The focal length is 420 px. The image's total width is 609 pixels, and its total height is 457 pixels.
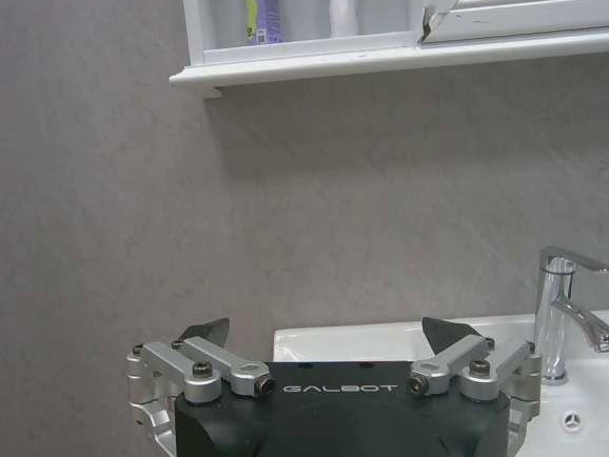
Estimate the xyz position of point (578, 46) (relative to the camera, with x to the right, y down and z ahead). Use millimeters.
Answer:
(311, -206, 469)

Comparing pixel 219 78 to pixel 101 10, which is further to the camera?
pixel 101 10

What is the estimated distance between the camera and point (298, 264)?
2.150 ft

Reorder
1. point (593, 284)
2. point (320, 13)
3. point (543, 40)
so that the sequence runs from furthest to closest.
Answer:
1. point (593, 284)
2. point (320, 13)
3. point (543, 40)

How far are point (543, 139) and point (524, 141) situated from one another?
0.027 meters

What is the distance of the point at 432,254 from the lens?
63.8 centimetres

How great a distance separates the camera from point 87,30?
23.95 inches

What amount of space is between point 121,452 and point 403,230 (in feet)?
2.108

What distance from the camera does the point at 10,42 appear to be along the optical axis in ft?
2.026

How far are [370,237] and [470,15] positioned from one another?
31.9 cm

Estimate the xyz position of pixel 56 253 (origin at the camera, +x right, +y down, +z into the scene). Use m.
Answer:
(-0.408, 0.041, 0.682)

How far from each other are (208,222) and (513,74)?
496 millimetres

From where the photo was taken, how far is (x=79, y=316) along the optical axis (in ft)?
2.306

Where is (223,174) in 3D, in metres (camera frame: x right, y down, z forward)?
(-0.122, -0.083, 0.636)

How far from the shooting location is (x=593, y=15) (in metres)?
0.461

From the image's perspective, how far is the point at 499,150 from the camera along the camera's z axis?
1.980 feet

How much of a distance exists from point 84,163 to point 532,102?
67.4 centimetres

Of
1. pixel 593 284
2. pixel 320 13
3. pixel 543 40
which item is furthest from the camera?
pixel 593 284

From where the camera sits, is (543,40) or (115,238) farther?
(115,238)

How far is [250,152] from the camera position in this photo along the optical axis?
2.055 feet

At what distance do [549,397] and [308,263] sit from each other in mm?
382

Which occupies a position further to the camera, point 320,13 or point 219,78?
point 320,13

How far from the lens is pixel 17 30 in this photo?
2.012ft
